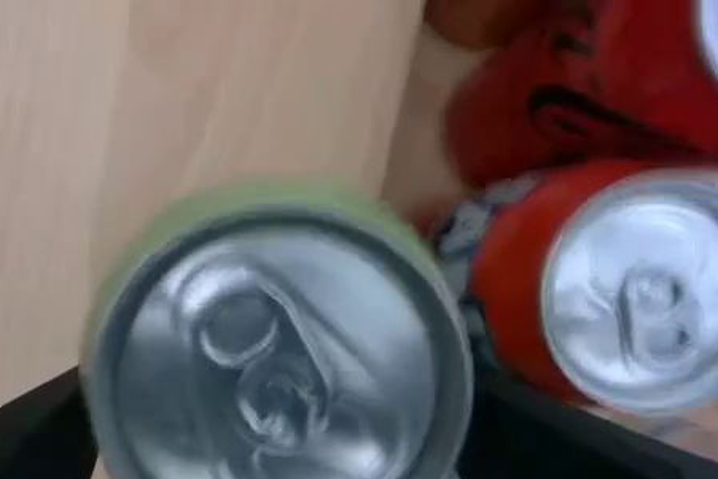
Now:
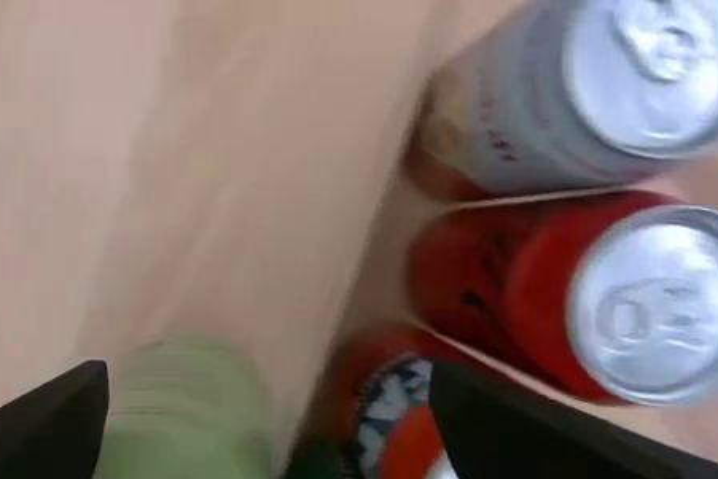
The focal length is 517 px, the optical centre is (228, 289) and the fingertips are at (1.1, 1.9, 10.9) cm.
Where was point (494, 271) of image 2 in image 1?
[571, 47]
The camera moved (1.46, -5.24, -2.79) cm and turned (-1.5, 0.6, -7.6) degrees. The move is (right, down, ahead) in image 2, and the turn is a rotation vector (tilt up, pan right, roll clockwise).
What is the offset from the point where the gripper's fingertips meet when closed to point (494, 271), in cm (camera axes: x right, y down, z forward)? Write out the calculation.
Match in image 1: (571, 47)
Lens distortion: small
With the camera's turn undone = (571, 47) rotated by (1.5, -0.6, 7.6) degrees = (597, 80)
Parallax in y = 80 - 271 = -191 px
Pixels from centre = 80 - 289 = -209 px
Depth = (focal length * move down - pixels from centre * move ahead) / parallax = (517 * (-5.24) - (-209) * (-2.79)) / (-191) = (-2709.08 - 583.11) / (-191) = -3292.19 / (-191) = 17.2 cm
Right of the camera = (x - centre x) * depth / focal length = (494 - 228) * 17.2 / 517 = 8.8 cm
Down from the camera = (y - centre y) * depth / focal length = (271 - 289) * 17.2 / 517 = -0.6 cm
From the fingertips = (right, down, depth) - fingertips = (8.8, -0.6, 17.2) - (1.1, 1.9, 10.9) = (7.7, -2.5, 6.3) cm
Is that point where the fingertips would close? no
